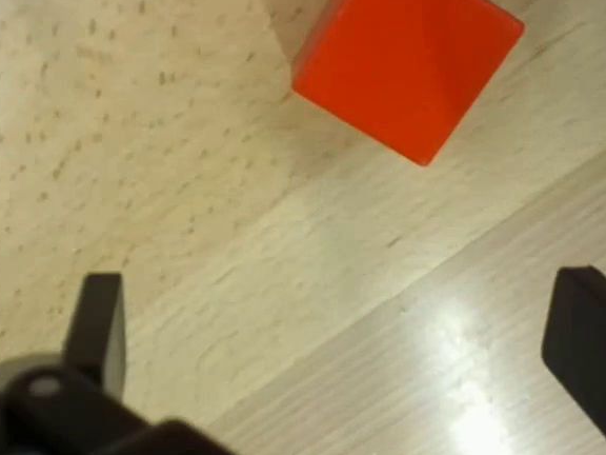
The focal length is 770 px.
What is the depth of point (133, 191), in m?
0.215
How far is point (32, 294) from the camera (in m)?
0.231
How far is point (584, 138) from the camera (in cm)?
20.2
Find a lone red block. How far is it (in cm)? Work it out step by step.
Pixel: (409, 50)
Opposite edges: (327, 4), (476, 98)
Apparent span = √((476 − 327)² + (98 − 4)²) = 176 px
Actual span ≈ 3.9 cm
Depth = focal length × actual span / apparent span = 770 × 3.9 / 176 = 17.1 cm
